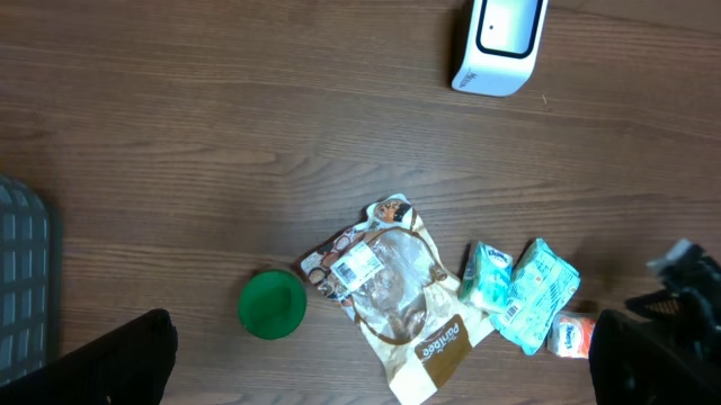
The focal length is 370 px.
* **pixel column 629, row 19 depth (from camera):** 53.6 cm
* **pixel column 30, row 344/pixel column 219, row 68 closer to camera:** Pixel column 30, row 344
* **pixel column 71, row 42 camera depth:** 43.0 cm
* **pixel column 410, row 64 distance from viewpoint:** 48.5 cm
* **pixel column 241, row 339 distance from lens:** 42.6 cm
* **camera depth of pixel column 482, row 48:** 42.7 cm
